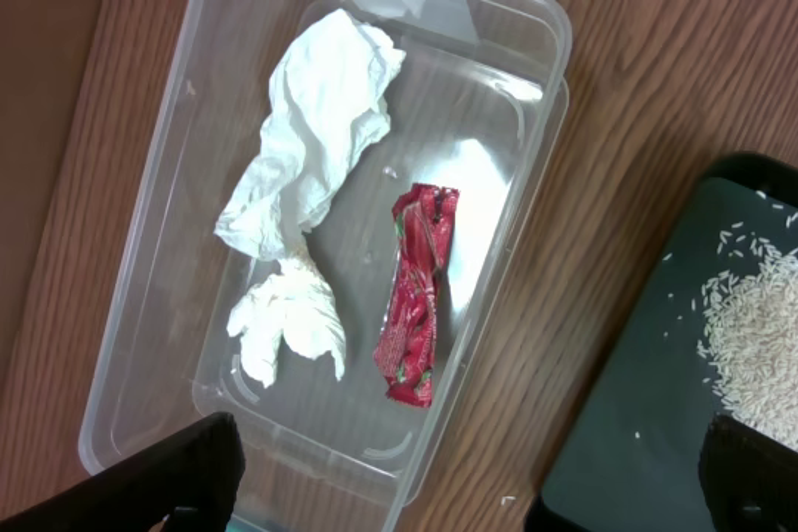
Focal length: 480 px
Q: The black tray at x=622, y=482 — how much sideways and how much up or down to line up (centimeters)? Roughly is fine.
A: right: 10, then down: 20
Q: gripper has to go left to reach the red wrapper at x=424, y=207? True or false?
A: True
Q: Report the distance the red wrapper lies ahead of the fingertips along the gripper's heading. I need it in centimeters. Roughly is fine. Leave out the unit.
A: 22
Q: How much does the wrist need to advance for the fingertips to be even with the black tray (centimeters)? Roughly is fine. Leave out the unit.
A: 16
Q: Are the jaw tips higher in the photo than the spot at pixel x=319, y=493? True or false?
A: True
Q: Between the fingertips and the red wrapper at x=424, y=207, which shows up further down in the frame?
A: The fingertips
